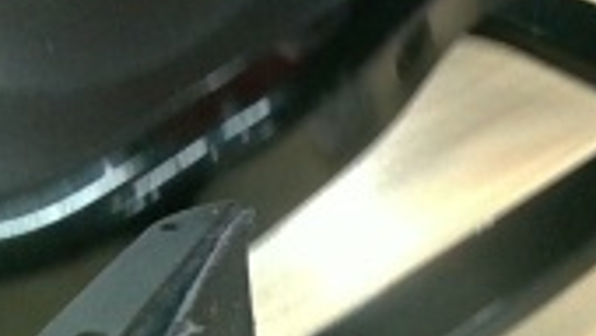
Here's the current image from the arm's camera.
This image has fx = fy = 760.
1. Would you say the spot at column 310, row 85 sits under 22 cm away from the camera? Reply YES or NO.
YES
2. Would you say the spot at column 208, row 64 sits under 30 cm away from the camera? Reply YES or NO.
YES
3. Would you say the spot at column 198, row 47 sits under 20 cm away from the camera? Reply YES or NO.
YES
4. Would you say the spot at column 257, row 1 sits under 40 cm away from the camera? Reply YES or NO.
YES
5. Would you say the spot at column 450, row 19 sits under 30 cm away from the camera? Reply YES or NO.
YES
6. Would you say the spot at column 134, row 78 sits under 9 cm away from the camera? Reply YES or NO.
NO
